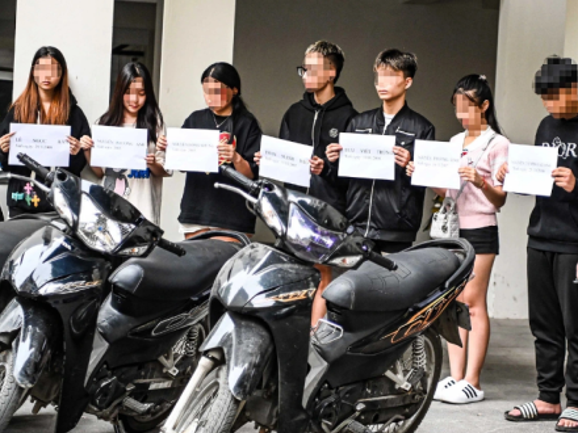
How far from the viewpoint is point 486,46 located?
11113 mm

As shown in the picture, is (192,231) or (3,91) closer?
(192,231)

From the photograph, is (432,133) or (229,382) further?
(432,133)

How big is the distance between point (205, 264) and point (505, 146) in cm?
170

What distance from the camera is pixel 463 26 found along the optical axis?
11093 mm

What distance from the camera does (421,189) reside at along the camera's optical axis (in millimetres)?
4833

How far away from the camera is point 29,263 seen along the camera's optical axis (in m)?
3.33

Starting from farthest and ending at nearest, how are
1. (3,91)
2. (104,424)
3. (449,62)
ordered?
(449,62), (3,91), (104,424)

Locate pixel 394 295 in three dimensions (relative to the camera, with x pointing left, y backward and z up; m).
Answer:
(-0.37, -3.47, -0.28)

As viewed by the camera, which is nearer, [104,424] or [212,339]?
[212,339]

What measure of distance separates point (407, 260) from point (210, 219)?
134 cm

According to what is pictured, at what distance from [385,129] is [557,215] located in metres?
0.92

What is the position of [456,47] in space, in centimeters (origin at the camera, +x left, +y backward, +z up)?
(-187, -1108, 189)

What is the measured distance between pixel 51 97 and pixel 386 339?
2.26 metres

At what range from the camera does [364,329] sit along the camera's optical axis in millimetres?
3431

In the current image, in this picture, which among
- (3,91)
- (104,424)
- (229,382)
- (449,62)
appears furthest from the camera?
(449,62)

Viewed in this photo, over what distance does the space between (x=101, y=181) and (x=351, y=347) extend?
200 cm

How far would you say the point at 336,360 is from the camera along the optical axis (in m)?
3.38

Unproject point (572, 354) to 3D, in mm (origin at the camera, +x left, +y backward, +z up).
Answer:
(-1272, -4464, -624)

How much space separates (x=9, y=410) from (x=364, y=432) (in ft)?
4.03

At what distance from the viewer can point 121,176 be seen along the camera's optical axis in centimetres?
488

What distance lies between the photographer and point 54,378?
11.3ft

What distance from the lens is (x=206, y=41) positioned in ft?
23.0
